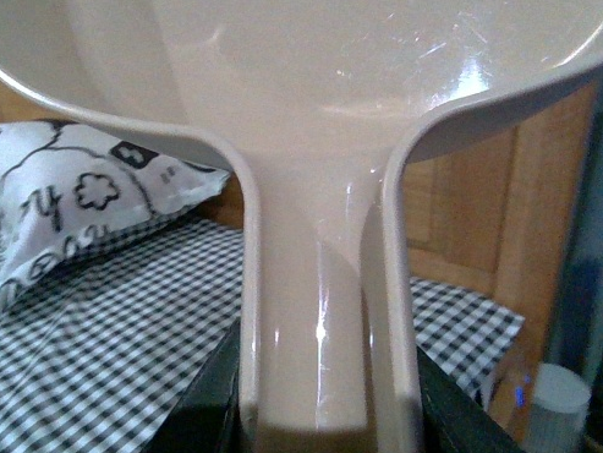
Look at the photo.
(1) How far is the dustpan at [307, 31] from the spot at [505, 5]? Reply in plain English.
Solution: I'd say 6.6 centimetres.
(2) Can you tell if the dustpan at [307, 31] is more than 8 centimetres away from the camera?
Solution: yes
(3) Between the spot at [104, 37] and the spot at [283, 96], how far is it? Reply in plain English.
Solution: roughly 7.6 centimetres
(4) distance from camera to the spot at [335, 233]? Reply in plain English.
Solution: That's 10.2 centimetres.
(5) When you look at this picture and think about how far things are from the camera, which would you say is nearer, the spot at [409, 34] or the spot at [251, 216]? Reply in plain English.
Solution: the spot at [251, 216]
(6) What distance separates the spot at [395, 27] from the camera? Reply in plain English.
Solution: The camera is 17.2 centimetres from the spot at [395, 27].
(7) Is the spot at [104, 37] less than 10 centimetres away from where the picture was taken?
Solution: no
